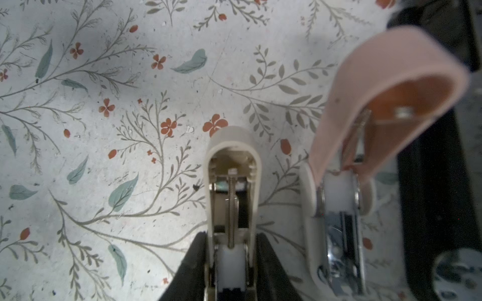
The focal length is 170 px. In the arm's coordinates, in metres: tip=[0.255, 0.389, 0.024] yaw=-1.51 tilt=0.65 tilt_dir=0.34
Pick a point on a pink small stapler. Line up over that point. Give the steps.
Pink small stapler: pixel (378, 90)
Spot straight below the gripper: (230, 242)
Gap right in the picture ~ 0.047 m
Gap up in the picture ~ 0.052 m
Picture right, in the arm's axes = (cos(yaw), sin(yaw)) = (cos(-1.51), sin(-1.51)) = (0.061, -0.998)
Picture up, in the arm's axes = (-sin(yaw), cos(yaw)) = (0.998, 0.061)
Move = gap right * picture right + gap up * picture up = 0.047 * (0.061, -0.998) + 0.052 * (0.998, 0.061) = (0.055, -0.044) m
Target = tip + move = (0.255, 0.389) + (0.055, -0.044) = (0.310, 0.345) m
Distance to move = sqrt(0.055**2 + (-0.044)**2) = 0.070 m
Lined up already (within 0.02 m)? 0.070 >= 0.02, so no
